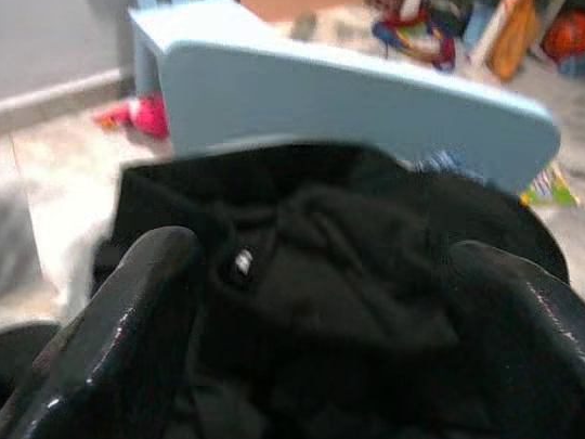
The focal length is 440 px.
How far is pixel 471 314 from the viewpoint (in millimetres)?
86

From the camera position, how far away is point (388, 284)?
255 millimetres

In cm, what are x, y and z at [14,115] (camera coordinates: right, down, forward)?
(-71.9, -26.9, 115.0)

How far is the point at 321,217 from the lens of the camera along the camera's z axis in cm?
27.6

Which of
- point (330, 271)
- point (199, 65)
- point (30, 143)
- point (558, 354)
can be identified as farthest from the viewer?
point (30, 143)

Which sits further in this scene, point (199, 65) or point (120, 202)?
point (199, 65)

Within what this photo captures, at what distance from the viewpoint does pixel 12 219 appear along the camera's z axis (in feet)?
3.36

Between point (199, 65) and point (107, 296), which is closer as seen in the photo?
point (107, 296)

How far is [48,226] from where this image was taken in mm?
1026

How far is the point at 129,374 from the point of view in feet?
0.20

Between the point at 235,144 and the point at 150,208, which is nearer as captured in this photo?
the point at 150,208

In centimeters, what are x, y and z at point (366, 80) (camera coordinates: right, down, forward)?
(6.0, -11.2, 35.8)

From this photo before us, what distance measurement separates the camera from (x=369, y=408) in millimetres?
241

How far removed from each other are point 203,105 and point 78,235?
2.449ft

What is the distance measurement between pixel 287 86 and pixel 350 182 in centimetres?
10.4

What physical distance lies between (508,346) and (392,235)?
19.1 centimetres

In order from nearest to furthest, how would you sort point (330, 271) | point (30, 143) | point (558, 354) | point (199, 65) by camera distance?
point (558, 354)
point (330, 271)
point (199, 65)
point (30, 143)

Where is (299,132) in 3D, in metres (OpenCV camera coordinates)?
(0.006, -0.079, 0.404)

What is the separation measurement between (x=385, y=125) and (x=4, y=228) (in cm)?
97.1

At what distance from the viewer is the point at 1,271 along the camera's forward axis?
37.12 inches

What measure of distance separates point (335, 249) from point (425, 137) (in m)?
0.17

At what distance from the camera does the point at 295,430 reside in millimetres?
230

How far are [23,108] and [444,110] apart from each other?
115.8cm
